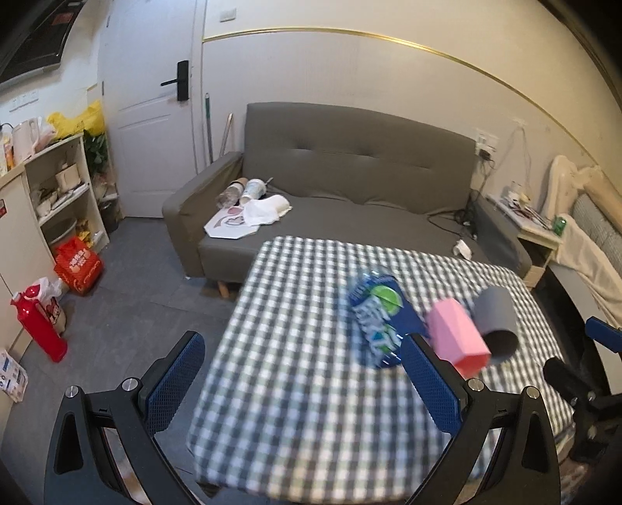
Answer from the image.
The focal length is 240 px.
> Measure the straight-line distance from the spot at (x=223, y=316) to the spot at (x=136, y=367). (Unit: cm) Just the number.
41.9
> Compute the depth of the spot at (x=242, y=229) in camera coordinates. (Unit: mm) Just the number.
830
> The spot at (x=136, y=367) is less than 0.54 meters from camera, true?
nope
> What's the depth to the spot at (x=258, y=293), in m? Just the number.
0.323
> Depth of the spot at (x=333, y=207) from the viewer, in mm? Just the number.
1014
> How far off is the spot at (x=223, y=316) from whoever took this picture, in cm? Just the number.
90.6
